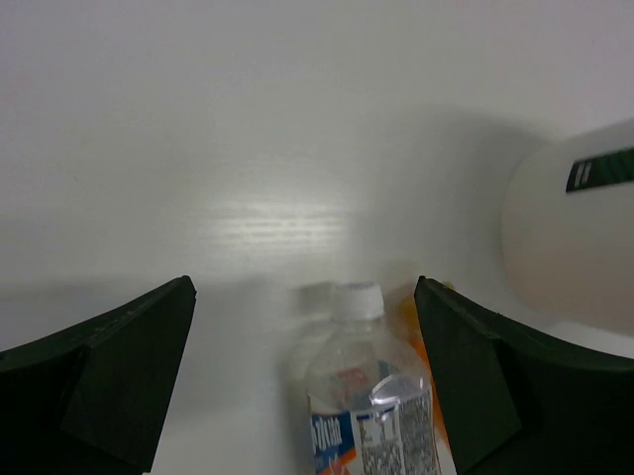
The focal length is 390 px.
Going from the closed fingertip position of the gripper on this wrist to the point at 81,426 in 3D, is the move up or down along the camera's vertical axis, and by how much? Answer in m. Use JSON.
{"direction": "down", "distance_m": 0.021}

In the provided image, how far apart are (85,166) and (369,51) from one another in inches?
7.66

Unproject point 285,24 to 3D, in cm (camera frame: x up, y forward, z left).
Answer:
(13.6, 24.6, 2.2)

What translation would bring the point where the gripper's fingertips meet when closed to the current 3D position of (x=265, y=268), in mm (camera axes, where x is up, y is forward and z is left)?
(0, 88, 27)

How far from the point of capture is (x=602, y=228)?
24.2cm

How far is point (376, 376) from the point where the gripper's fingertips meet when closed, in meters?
0.090

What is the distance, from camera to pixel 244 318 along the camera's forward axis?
9.08 inches

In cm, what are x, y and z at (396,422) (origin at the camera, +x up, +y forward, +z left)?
(-9.7, 20.3, -4.0)

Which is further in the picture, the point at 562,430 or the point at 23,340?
the point at 23,340

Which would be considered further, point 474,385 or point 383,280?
point 383,280

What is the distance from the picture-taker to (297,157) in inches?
9.72

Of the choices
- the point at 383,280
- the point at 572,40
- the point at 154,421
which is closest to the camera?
the point at 154,421

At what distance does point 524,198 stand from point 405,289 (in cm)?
12.5

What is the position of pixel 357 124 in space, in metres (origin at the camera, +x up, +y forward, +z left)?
(0.078, 0.265, -0.025)

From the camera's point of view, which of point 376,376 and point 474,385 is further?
point 376,376

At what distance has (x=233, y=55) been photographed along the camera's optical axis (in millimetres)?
231

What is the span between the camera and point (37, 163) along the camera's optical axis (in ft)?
0.625

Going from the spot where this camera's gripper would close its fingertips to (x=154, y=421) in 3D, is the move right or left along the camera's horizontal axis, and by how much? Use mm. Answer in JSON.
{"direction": "left", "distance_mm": 43}

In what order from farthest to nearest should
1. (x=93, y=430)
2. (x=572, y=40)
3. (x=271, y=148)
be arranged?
(x=572, y=40)
(x=271, y=148)
(x=93, y=430)

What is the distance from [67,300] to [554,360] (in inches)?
8.34

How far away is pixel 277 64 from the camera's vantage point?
9.55 inches

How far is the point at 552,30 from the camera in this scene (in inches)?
13.83

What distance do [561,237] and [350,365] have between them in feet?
0.578

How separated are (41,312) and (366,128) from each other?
218 mm

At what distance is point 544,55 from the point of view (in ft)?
1.135

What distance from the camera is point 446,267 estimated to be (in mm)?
294

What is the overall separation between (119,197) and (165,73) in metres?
0.074
